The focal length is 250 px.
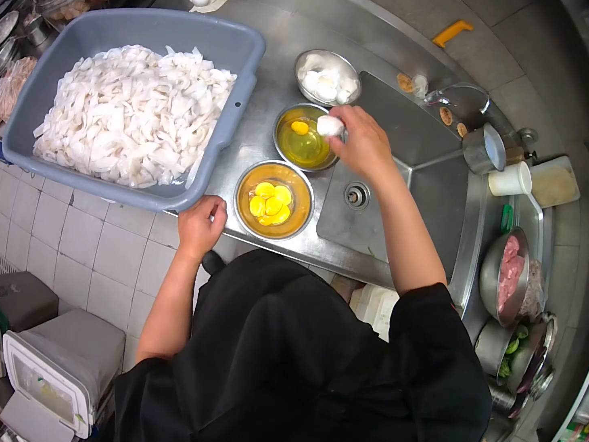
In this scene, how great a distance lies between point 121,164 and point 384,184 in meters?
0.454

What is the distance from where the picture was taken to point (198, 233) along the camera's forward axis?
1.344 feet

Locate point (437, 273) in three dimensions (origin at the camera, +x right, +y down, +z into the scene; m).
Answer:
(0.228, 0.082, 0.342)

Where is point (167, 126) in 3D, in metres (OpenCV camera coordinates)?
(-0.232, -0.177, 0.391)

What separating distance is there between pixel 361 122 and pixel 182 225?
0.351 m

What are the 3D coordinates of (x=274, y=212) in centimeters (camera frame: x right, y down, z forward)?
(-4.0, -1.7, 50.9)

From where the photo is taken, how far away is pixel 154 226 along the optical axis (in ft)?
4.106

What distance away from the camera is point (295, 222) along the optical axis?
1.688ft

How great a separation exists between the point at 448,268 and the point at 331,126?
0.647 m

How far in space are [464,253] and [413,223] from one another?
0.573m

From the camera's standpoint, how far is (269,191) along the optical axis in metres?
0.511

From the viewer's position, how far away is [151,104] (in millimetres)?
363

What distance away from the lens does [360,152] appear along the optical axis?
34.0cm

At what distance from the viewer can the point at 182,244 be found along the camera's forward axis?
0.422 m

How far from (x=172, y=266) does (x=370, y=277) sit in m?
0.443

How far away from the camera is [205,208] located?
409 millimetres

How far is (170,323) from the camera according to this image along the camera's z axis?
1.150 ft

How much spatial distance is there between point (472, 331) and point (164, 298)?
1043 millimetres
